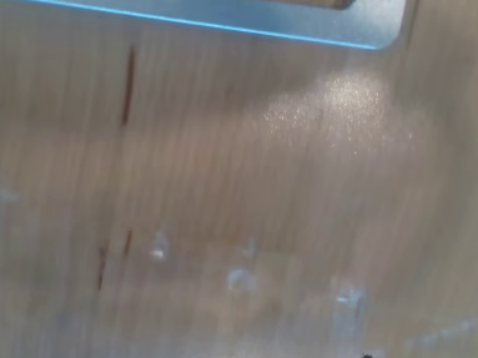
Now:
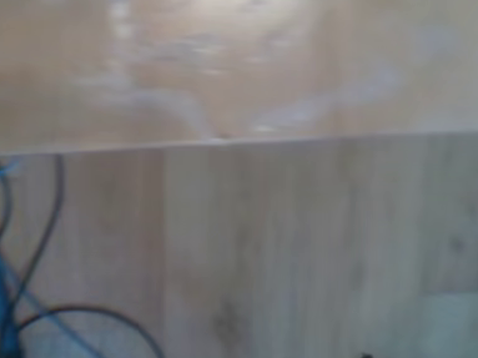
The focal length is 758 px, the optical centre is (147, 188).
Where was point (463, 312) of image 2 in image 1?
out of view
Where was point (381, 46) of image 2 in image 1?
out of view
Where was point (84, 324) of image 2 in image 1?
out of view
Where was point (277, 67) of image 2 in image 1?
out of view
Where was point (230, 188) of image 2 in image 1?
out of view
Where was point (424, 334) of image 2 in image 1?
out of view
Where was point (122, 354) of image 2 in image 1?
out of view
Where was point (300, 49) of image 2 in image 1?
out of view
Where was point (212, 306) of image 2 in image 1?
out of view
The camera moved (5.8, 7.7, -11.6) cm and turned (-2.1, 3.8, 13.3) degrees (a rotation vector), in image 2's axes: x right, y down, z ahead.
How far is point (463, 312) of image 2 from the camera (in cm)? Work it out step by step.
In image 1: out of view, so can't triangulate
Depth by eye ≈ 34.8 cm
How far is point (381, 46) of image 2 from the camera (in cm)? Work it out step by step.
In image 1: out of view, so can't triangulate
Depth by eye ≈ 30.3 cm
